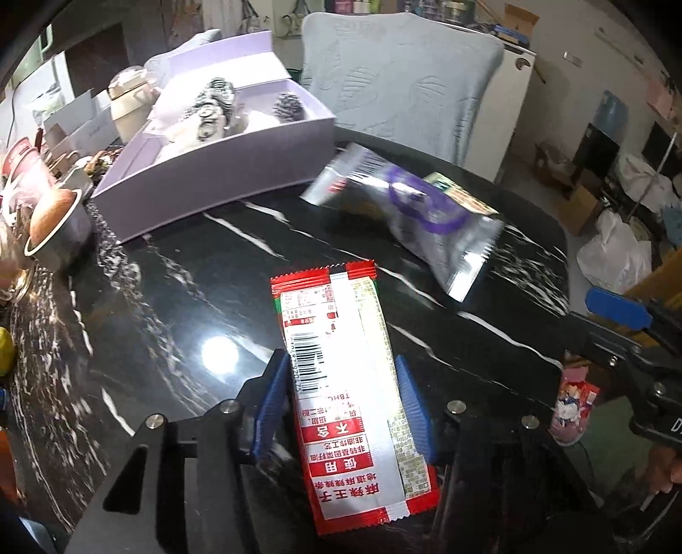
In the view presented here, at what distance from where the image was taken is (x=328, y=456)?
94 mm

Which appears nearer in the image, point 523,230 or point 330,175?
point 330,175

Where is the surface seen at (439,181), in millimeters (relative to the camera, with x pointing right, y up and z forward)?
(87, 93, 204)

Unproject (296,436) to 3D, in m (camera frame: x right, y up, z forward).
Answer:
(-0.021, -0.070, 0.109)

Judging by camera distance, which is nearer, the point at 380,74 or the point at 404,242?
the point at 404,242

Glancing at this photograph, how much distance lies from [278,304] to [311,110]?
213mm

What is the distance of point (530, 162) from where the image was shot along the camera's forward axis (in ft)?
5.619

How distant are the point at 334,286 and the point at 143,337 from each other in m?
0.130

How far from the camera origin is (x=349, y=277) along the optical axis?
0.472 feet

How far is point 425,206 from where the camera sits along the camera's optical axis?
134mm

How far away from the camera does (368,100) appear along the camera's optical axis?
0.438 metres

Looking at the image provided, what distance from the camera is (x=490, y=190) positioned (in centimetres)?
22.4

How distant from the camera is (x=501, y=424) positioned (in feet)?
0.223

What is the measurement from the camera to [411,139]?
1.453 ft

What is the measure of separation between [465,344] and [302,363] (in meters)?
0.091

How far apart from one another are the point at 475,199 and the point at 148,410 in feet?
0.925

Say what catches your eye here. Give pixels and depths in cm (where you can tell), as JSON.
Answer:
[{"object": "black marble table", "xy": [171, 298], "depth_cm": 15.0}, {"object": "lilac box", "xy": [213, 175], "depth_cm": 17.7}, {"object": "round bun", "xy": [50, 214]}, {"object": "red-and-white snack packet", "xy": [341, 375], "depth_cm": 11.4}, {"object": "silver-and-purple packet", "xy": [409, 213], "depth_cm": 14.2}]

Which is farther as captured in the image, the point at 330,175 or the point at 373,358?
the point at 330,175
